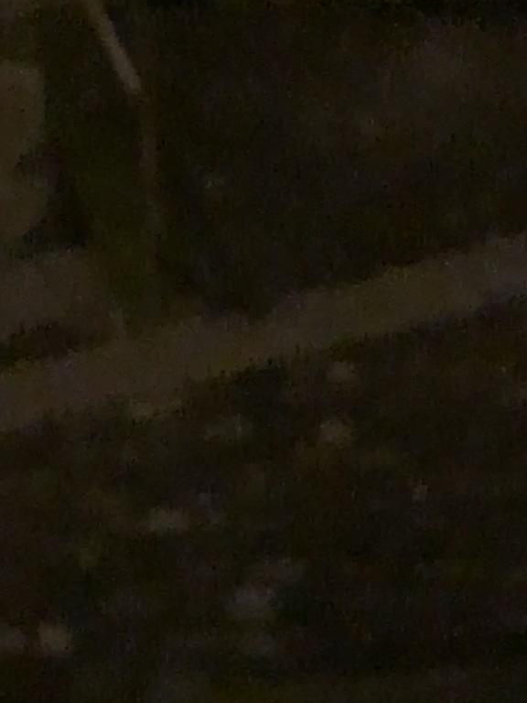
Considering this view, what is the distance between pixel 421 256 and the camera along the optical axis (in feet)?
12.5

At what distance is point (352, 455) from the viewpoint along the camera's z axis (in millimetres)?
2970

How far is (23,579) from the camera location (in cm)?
264

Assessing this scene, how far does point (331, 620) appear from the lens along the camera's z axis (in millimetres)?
2457

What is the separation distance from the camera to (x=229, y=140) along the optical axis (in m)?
4.67

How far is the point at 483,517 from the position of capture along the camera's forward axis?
8.99 ft

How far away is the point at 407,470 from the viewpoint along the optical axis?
2.91 metres
